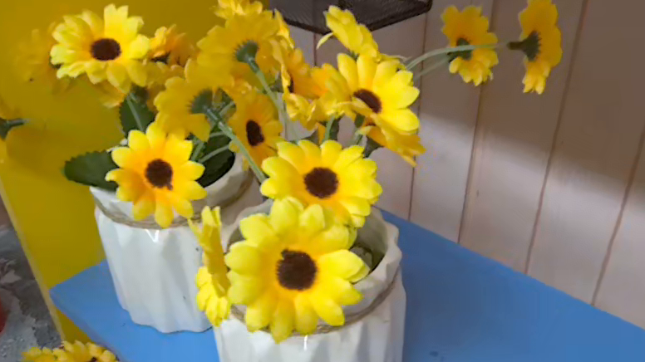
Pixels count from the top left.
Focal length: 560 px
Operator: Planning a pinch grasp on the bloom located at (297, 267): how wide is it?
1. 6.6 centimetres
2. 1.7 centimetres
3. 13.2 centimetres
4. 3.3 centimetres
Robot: 4. 3.3 centimetres
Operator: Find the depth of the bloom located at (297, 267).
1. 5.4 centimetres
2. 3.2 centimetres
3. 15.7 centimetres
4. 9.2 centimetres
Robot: 3. 15.7 centimetres
